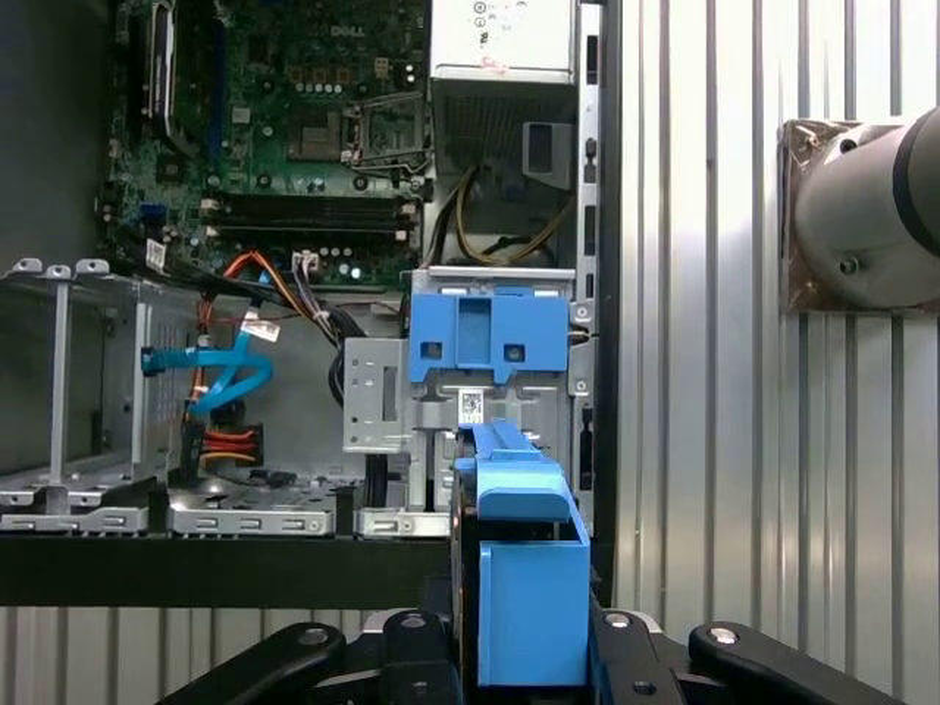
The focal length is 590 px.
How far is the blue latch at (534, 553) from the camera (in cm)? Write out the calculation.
True size ~ 2.1 cm
Edge pixels: (480, 559), (590, 547)
Size in pixels = sqrt((590 - 480)**2 + (559 - 547)**2) = 111 px
Depth = focal length * true size / size in pixels = 590 * 2.1 / 111 = 11.2 cm
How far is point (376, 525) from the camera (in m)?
0.298
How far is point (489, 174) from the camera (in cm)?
46.1
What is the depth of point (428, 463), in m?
0.305
